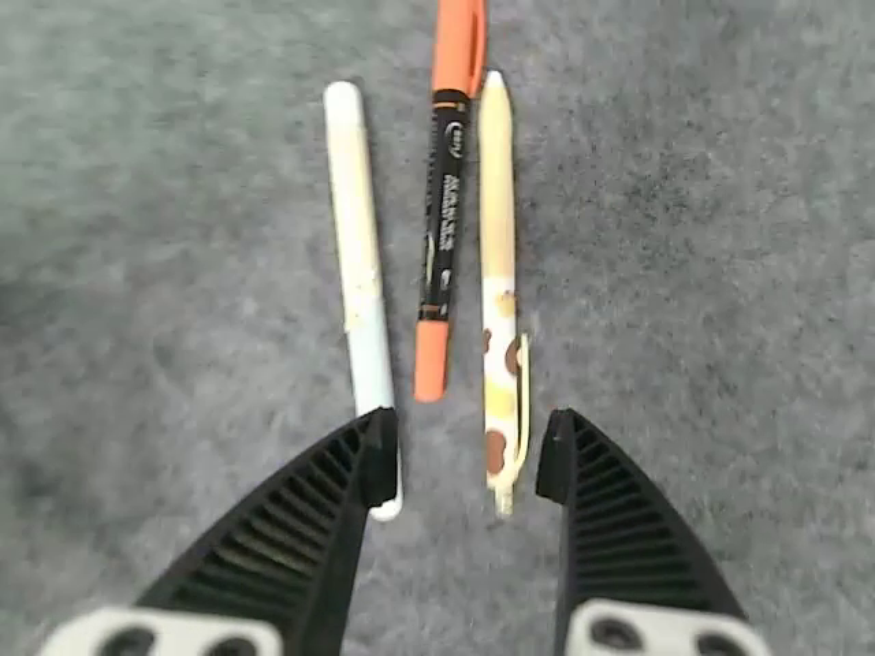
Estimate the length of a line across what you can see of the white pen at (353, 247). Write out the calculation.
Actual size ~ 1.4 cm
Opposite edges: (337, 249), (377, 245)
Apparent size = sqrt((377 - 337)**2 + (249 - 245)**2) = 40 px
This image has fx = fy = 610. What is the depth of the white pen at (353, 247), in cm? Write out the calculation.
Distance = focal length * actual size / apparent size = 610 * 1.4 / 40 = 21.4 cm
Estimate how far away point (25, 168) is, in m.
0.223
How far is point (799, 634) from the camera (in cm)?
21.1
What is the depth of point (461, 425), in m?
0.216
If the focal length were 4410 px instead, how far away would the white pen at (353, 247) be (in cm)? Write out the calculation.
Distance = focal length * actual size / apparent size = 4410 * 1.4 / 40 = 154.3 cm
